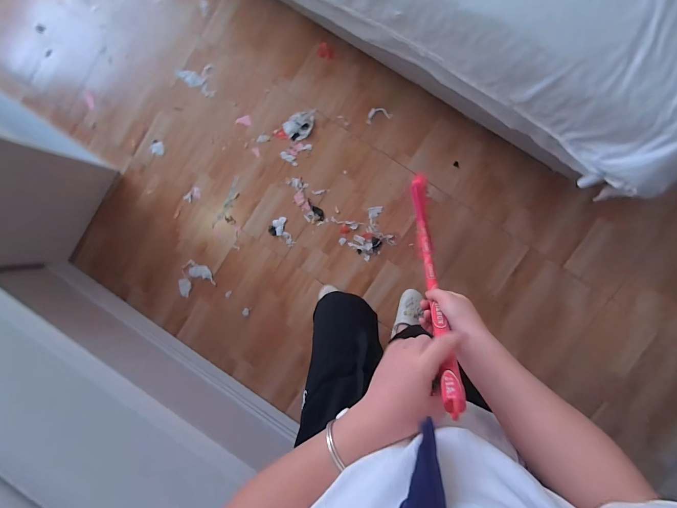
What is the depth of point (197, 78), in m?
1.296
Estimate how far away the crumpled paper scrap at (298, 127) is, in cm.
127.9
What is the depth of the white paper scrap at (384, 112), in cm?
125.6
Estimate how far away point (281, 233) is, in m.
1.307
